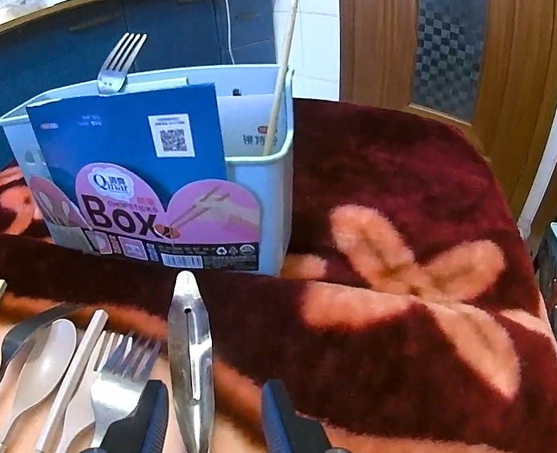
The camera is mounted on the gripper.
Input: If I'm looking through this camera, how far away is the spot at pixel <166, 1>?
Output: Around 87.9 cm.
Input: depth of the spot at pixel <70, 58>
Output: It's about 68.7 cm away.
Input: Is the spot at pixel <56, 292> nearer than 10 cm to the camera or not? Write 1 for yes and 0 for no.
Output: 0
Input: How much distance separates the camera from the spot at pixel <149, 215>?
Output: Somewhere near 19.3 cm.
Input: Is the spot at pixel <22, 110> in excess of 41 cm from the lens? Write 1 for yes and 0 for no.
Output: 0
